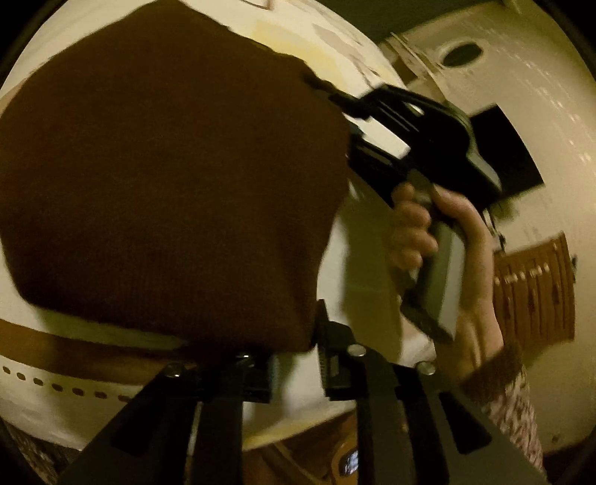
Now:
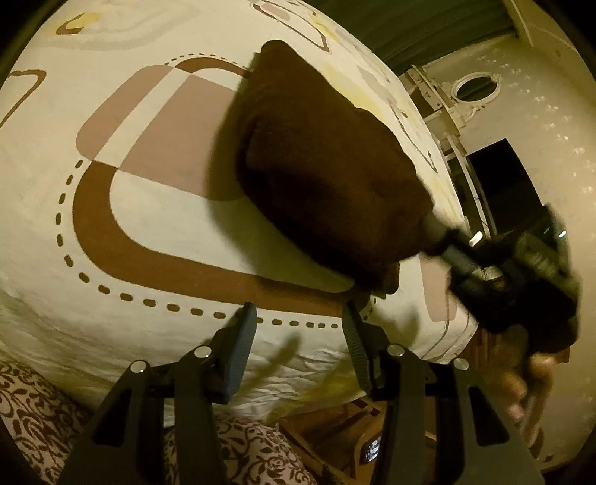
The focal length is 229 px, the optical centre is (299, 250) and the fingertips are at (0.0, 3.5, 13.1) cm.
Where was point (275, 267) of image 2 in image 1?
[68, 325]
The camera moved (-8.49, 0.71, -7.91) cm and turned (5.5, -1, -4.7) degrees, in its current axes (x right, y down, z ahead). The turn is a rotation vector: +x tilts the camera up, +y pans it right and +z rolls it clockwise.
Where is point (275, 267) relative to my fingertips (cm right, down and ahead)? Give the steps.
In image 1: (68, 325)
Lens distortion: too large to triangulate
Depth ≈ 13.8 cm
Right of the camera = (x - centre x) · depth / focal length = (275 - 299) · 13.8 / 229 = -1.4 cm
Down from the camera = (y - centre y) · depth / focal length = (267 - 250) · 13.8 / 229 = 1.0 cm
Offset = (right, down, depth) - fingertips = (-1.4, 1.0, 13.8) - (0.0, 3.5, 13.1) = (-1.4, -2.5, 0.7) cm
If I closed now, would that point be between the fingertips? no
